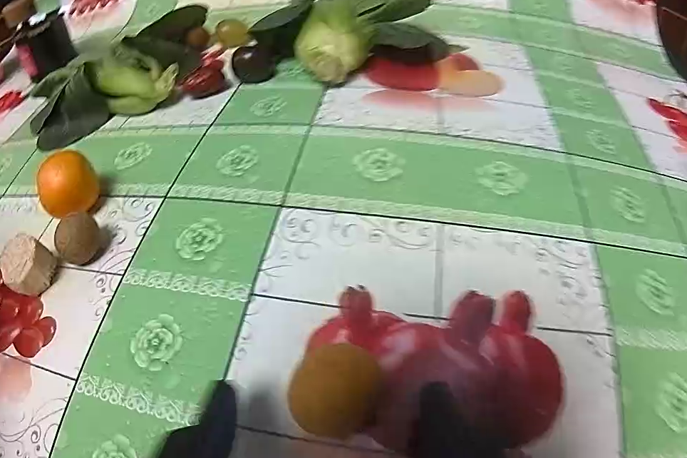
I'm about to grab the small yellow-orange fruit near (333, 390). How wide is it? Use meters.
0.025 meters
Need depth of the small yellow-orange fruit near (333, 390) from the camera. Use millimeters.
114 millimeters
